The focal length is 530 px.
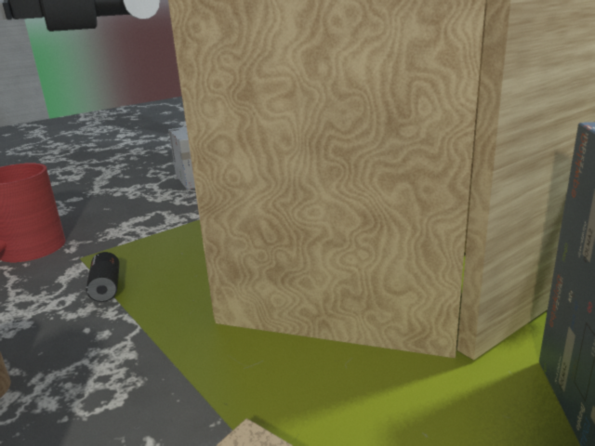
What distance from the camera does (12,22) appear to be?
1.626m

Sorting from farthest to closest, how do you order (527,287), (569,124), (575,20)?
(527,287) → (569,124) → (575,20)

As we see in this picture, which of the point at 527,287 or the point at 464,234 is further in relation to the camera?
the point at 527,287

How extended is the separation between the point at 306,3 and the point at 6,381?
1.066ft

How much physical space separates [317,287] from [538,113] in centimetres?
18.6

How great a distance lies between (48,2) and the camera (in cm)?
74.9

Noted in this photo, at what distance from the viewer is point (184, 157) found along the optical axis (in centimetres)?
71.1

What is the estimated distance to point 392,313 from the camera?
37.5 cm

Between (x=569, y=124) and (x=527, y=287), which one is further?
(x=527, y=287)

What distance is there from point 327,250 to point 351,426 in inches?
4.59

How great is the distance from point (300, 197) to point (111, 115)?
3.229 feet

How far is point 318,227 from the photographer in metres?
0.365

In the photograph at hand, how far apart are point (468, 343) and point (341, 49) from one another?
216mm

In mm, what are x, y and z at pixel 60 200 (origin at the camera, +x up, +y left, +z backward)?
(31, 323, -719)

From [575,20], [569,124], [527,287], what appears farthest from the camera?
[527,287]

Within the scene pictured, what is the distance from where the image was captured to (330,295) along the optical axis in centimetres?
38.5

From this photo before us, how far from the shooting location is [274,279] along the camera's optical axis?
0.394 metres

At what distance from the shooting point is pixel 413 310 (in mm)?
369

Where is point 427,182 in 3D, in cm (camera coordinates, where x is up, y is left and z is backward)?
(2.5, -8.1, -32.9)

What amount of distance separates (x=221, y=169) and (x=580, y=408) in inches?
10.49

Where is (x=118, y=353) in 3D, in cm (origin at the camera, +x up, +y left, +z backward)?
(-10.0, 13.7, -40.3)

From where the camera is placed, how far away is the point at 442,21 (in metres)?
0.289
